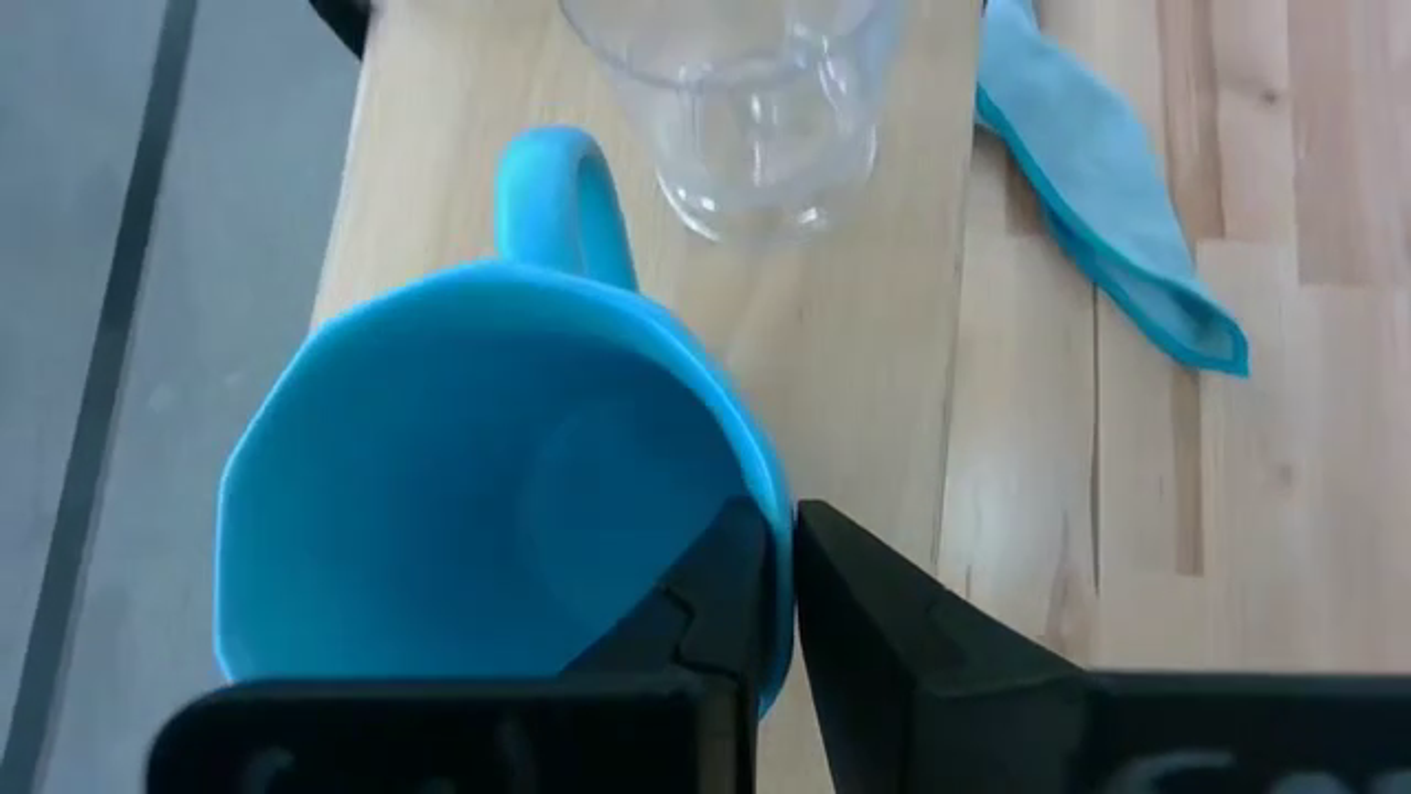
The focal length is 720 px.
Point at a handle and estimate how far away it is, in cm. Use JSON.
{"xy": [561, 230], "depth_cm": 12.3}
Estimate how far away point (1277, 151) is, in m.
0.340
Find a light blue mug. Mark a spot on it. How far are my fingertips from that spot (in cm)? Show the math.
Where the fingertips would meet: pixel (778, 531), depth ≈ 11.0 cm
Light blue mug: pixel (501, 444), depth ≈ 15.1 cm
Forward = object depth - fingertip depth = 15.1 - 11.0 = 4.1 cm
Right of the fingertips ≈ -5.5 cm
Down from the fingertips ≈ -1.1 cm
Total distance = √(forward² + right² + down²) = √(4.1² + (-5.5)² + (-1.1)²) = 6.9 cm
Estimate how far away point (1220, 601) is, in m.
0.308
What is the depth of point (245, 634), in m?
0.107
